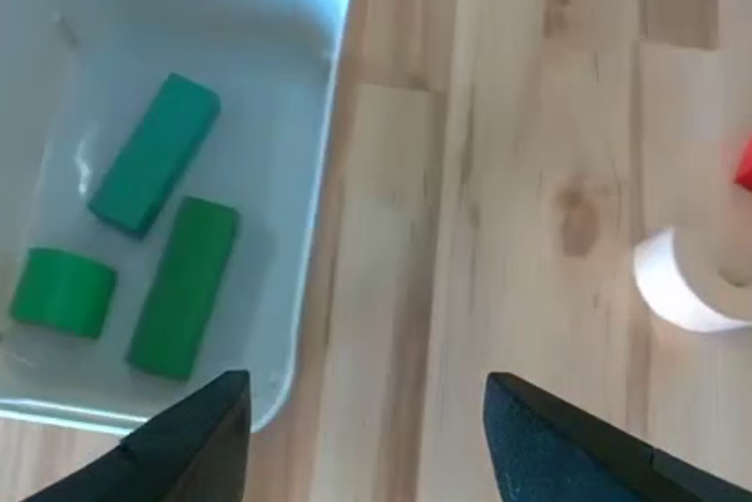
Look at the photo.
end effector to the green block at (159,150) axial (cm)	17.1
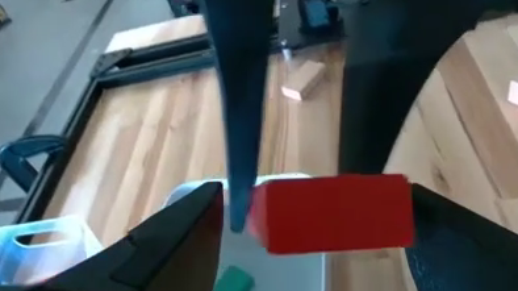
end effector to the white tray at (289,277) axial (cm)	21.3
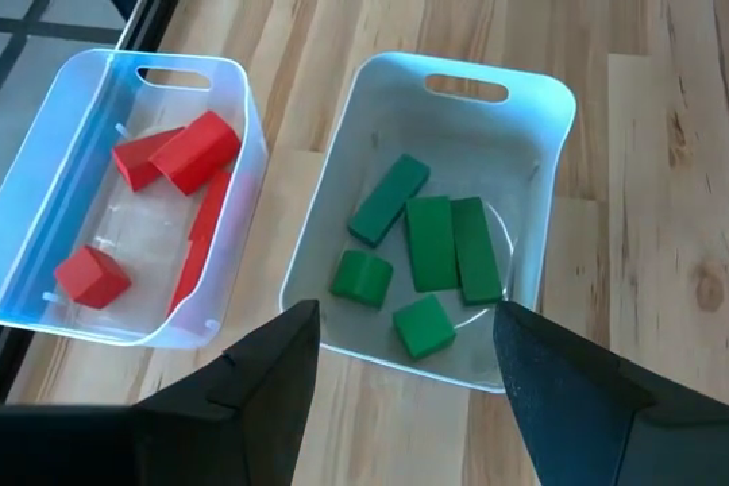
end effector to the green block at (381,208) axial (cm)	21.4
